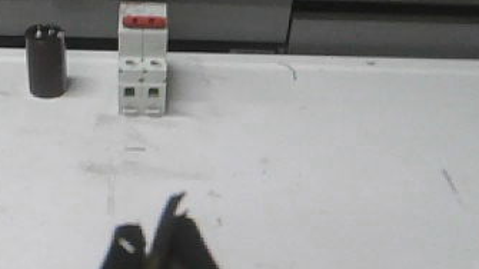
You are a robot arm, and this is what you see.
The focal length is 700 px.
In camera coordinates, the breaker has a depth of 0.496 m.
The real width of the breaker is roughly 0.033 m.
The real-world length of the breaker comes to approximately 0.081 m.
